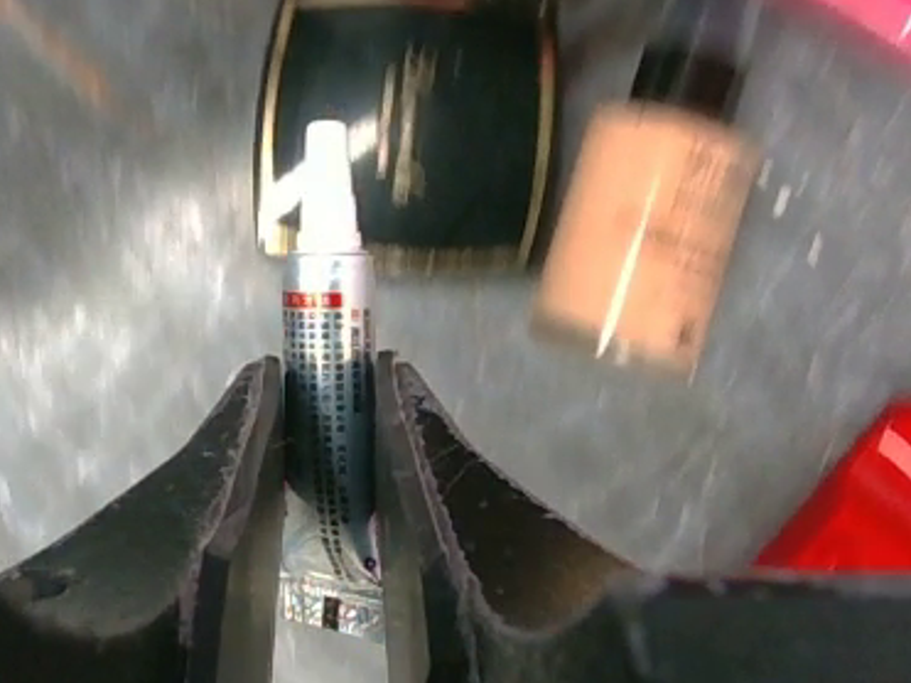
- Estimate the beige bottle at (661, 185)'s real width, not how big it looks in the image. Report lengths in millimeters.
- 35 millimeters
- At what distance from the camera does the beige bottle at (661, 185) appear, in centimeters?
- 21.3 centimeters
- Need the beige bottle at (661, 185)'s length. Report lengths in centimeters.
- 6.7 centimeters
